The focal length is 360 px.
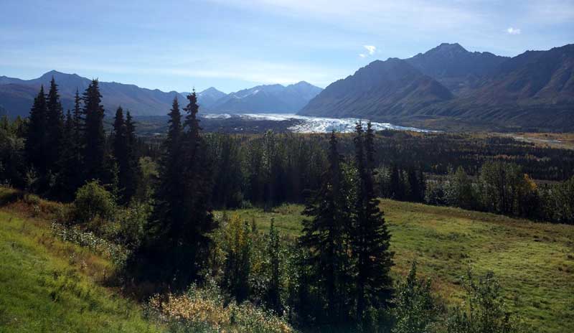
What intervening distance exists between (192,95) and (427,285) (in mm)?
24482

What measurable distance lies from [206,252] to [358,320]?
541 inches

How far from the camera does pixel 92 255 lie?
23.3 m

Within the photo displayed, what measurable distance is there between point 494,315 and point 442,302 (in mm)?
15431

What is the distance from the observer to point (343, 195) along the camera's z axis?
1069 inches

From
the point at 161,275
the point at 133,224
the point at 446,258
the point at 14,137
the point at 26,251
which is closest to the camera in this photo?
the point at 26,251

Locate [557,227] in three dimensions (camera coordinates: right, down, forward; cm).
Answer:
(5132, 1152, 6775)

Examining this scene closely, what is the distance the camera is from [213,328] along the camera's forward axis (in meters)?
16.2

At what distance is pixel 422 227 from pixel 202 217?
43.7m

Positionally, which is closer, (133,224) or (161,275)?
(161,275)

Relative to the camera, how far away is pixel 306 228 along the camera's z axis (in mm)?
28844

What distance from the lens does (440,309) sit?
90.9ft

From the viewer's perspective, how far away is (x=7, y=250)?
16.3m

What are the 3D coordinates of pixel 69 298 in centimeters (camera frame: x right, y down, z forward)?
(-898, 546, 1471)

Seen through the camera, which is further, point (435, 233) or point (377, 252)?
point (435, 233)

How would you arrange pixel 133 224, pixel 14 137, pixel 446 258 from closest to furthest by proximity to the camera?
pixel 133 224 < pixel 446 258 < pixel 14 137

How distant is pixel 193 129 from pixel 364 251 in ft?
59.1

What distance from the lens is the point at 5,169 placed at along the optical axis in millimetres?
45562

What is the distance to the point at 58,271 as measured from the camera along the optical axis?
1652 centimetres

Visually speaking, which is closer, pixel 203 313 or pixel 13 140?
pixel 203 313

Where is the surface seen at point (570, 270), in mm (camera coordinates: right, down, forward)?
(32294, 11911, 40688)

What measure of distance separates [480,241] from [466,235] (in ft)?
10.4

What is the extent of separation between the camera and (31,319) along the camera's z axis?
1222 centimetres
